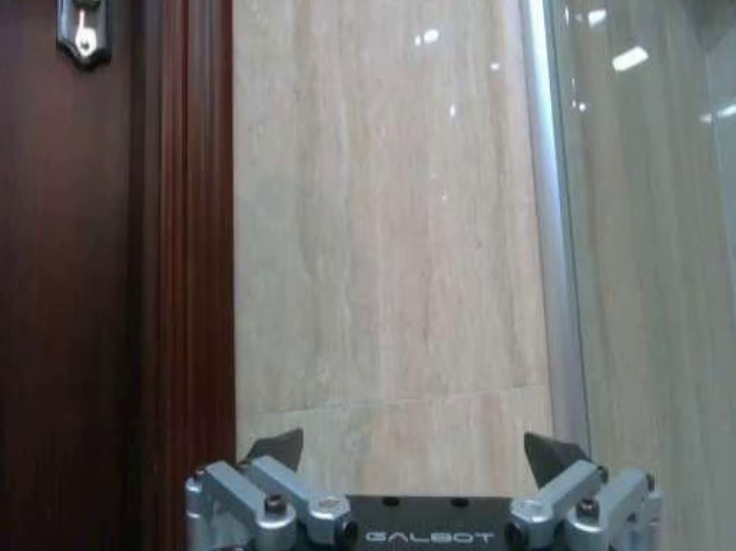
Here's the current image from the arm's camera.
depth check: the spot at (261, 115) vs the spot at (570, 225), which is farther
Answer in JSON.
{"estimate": "spot at (570, 225)"}
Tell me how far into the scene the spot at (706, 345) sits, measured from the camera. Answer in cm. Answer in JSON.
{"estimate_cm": 100.4}
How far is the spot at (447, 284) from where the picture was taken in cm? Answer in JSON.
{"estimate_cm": 59.8}
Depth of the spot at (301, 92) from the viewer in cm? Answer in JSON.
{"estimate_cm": 52.5}
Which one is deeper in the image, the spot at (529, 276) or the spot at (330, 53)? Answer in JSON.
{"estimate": "spot at (529, 276)"}
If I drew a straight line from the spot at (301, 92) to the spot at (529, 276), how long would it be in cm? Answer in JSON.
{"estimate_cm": 38.7}
